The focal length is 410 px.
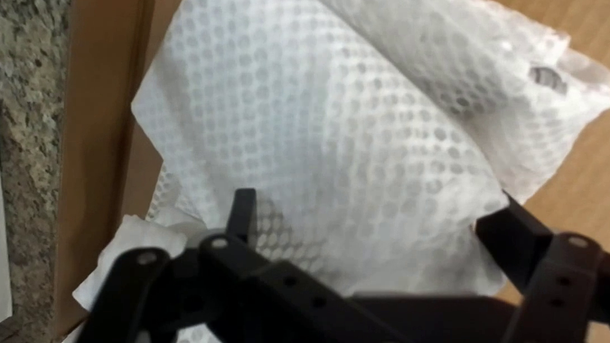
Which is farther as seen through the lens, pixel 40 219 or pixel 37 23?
pixel 40 219

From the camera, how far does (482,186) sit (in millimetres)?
131

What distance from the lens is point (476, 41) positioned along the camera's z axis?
0.129 meters

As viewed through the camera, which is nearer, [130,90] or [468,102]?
[468,102]

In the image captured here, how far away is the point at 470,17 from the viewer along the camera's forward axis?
0.133m

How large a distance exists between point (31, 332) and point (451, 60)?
0.457 metres

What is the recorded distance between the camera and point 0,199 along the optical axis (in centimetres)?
33.2

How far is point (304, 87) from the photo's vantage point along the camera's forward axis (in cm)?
14.1

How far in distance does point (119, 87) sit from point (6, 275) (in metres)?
0.258

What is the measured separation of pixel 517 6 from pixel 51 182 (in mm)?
321

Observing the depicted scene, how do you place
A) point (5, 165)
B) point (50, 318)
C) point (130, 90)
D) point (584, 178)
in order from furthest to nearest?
point (50, 318) > point (5, 165) > point (130, 90) > point (584, 178)

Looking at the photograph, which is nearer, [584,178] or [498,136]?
[498,136]

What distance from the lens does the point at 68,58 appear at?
0.667 ft

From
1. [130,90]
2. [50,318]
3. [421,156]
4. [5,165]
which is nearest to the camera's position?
[421,156]

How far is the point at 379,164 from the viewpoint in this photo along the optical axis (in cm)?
13.6

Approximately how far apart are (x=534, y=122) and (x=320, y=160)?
0.070m

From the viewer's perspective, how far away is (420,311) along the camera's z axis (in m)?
0.093

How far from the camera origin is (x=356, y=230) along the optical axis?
0.144m

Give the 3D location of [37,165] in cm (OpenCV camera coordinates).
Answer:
(-20.3, -0.4, 30.7)

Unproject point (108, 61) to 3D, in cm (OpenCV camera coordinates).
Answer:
(-10.8, -6.0, 22.2)

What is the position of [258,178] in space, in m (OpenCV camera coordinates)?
(-0.019, 0.003, 0.164)

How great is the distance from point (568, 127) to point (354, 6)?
0.266 ft

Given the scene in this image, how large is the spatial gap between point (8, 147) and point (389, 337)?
1.132 feet
